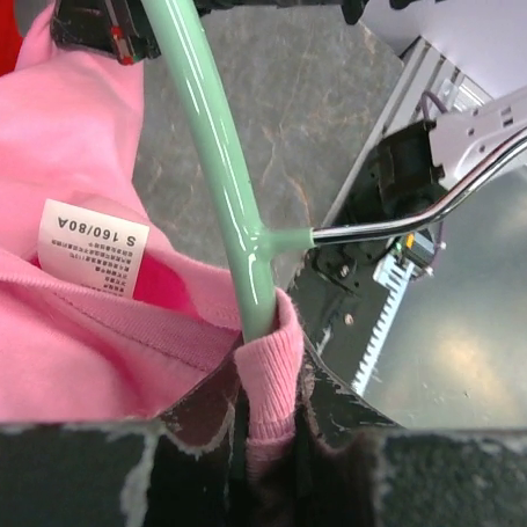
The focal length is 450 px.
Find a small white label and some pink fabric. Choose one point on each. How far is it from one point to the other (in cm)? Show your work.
Small white label: pixel (88, 248), depth ≈ 17.6 cm
Pink fabric: pixel (6, 342), depth ≈ 16.0 cm
Difference across the image ≈ 4.1 cm
Depth difference = 17.6 - 16.0 = 1.6 cm
Distance = sqrt(difference across the image^2 + depth difference^2) = sqrt(4.1^2 + 1.6^2) = 4.4 cm
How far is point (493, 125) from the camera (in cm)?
36.6
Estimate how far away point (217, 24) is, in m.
0.543
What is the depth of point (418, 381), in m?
0.522
